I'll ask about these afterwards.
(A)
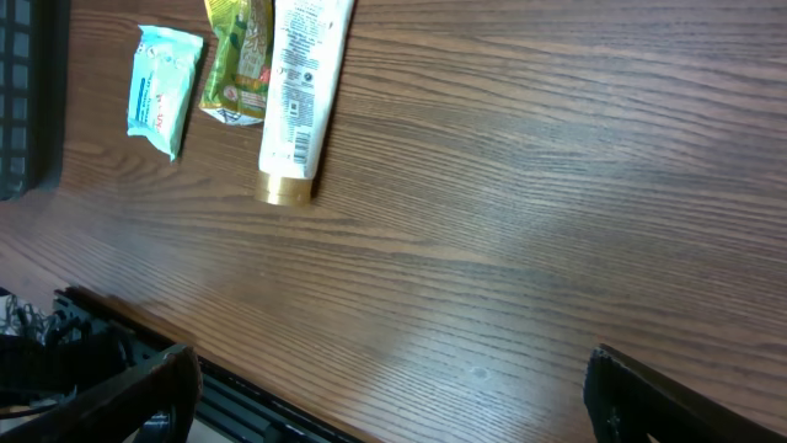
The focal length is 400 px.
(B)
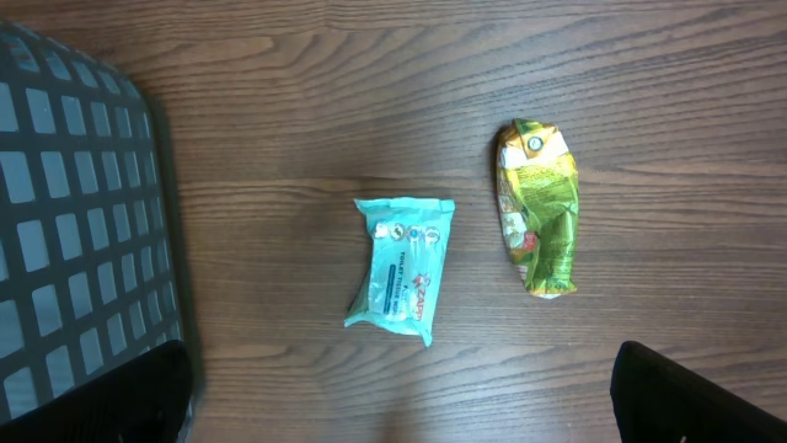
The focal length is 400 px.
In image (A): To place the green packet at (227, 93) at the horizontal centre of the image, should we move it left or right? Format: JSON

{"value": "right"}

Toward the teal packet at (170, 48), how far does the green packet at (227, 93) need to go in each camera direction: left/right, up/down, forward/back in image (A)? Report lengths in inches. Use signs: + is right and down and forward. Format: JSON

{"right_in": -3.4, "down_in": -2.6, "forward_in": 2.4}

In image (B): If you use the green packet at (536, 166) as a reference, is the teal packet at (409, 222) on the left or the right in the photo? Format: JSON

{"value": "left"}

